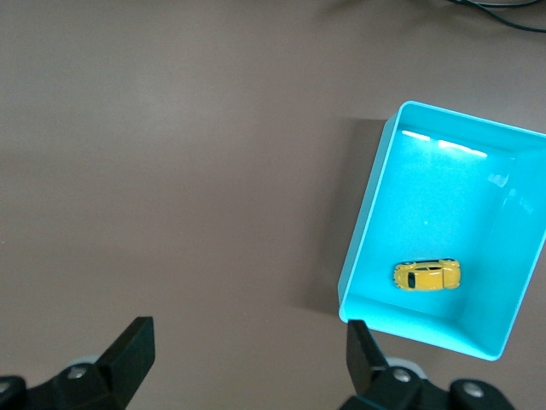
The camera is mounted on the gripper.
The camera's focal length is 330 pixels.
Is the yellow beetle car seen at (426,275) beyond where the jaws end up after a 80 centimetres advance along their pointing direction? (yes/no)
No

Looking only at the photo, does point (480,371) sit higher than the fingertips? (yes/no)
No.

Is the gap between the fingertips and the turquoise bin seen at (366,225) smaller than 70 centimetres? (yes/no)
Yes

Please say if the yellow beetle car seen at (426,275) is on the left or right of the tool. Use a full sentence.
In the photo, the yellow beetle car seen at (426,275) is found to the right of the gripper.

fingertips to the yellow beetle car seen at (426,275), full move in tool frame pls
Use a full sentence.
In the gripper's frame, the offset from the fingertips to the yellow beetle car seen at (426,275) is 25.6 centimetres to the right, 9.3 centimetres down and 35.2 centimetres forward.

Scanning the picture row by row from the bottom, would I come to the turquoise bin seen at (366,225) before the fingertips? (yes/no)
No.

